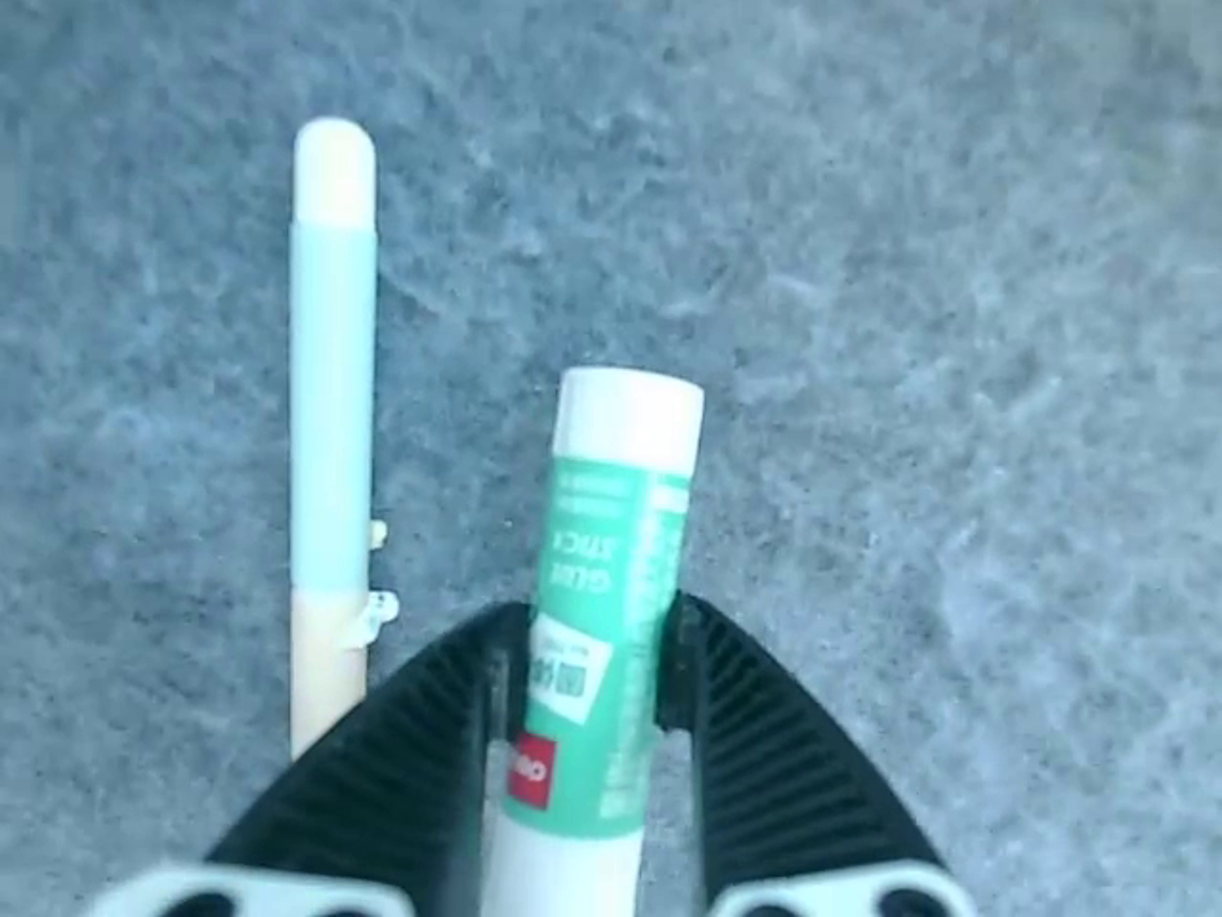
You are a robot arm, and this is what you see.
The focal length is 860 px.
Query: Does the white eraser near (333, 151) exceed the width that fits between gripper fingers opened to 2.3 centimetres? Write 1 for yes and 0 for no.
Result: 0
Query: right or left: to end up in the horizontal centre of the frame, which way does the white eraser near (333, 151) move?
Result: Right.
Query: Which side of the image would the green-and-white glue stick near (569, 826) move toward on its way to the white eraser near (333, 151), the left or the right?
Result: Left.
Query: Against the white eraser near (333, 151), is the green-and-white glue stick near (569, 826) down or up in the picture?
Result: Down.
